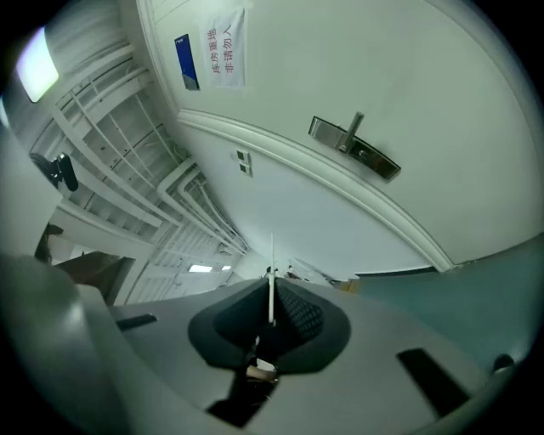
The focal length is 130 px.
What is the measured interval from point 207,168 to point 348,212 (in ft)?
4.102

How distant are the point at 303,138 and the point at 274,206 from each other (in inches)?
26.04

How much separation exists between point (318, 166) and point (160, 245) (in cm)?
213.4

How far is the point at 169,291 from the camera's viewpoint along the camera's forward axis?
2031mm

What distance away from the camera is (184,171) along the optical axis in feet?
3.607

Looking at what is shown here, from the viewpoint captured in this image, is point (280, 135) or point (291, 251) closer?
point (280, 135)

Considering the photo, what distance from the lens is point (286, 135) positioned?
46.5cm

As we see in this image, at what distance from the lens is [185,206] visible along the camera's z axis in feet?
4.611

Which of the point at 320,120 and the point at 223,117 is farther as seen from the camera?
the point at 223,117

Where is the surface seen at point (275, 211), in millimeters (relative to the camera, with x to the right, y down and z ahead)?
(22, -38, 1134)

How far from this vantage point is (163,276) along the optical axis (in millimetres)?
1729

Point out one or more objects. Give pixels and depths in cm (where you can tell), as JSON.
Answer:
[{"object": "key", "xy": [270, 276]}, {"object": "lock", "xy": [356, 150], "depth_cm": 35.4}]

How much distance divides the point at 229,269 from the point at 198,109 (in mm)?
4926

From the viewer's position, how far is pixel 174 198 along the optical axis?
123.6 centimetres

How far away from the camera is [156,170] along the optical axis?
1089 mm

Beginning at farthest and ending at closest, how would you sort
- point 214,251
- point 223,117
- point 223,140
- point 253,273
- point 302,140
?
point 253,273
point 214,251
point 223,140
point 223,117
point 302,140

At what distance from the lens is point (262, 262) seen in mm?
4439

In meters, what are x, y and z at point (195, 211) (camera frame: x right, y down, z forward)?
(-1.048, -0.070, 1.590)
